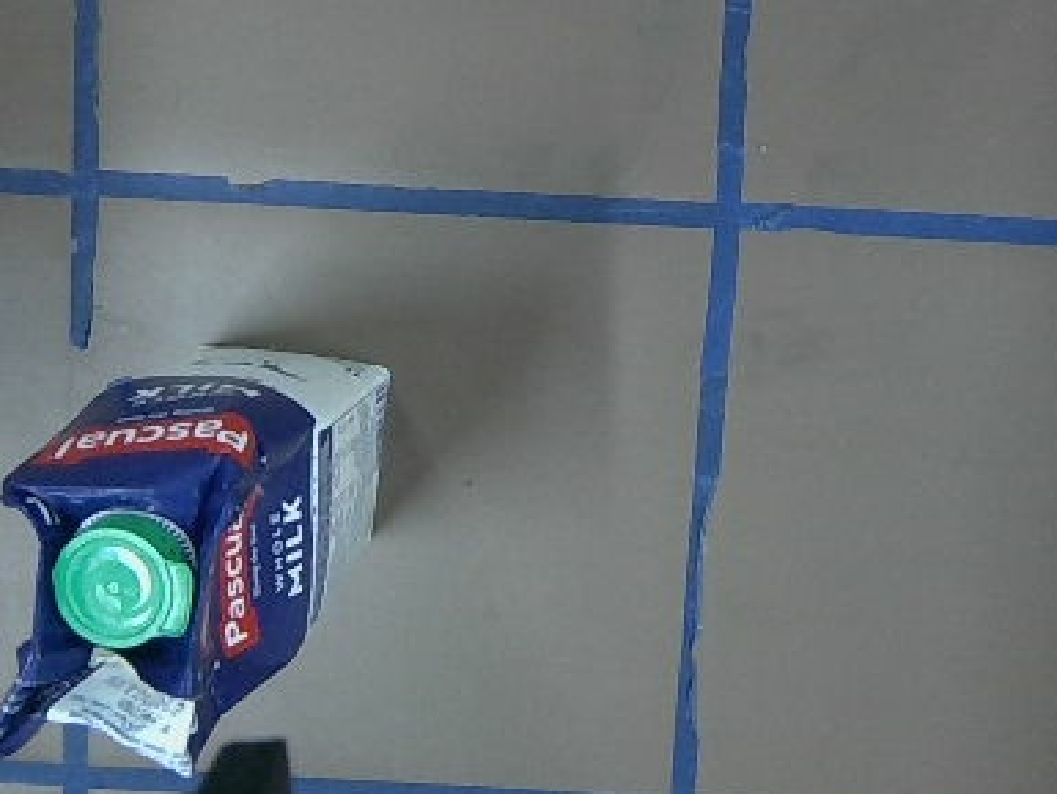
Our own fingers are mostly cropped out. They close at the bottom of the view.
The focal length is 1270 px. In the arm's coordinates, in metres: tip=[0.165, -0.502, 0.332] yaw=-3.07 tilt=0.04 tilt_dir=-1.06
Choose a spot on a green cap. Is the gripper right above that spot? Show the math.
Green cap: at (122, 575)
Where the gripper would land: (628, 404)
Gap right in the picture: about -0.125 m
Gap up in the picture: about -0.014 m
Picture right, in the arm's axes = (cos(yaw), sin(yaw)) = (cos(-3.07), sin(-3.07)) = (-0.997, -0.072)
Picture up, in the arm's axes = (-sin(yaw), cos(yaw)) = (0.072, -0.997)
Move = gap right * picture right + gap up * picture up = -0.125 * (-0.997, -0.072) + (-0.014) * (0.072, -0.997) = (0.124, 0.023) m
Target = tip + move = (0.165, -0.502) + (0.124, 0.023) = (0.289, -0.479) m
Distance to move = sqrt(0.124^2 + 0.023^2) = 0.126 m
Lined up (within 0.02 m)? 0.126 >= 0.02, so no
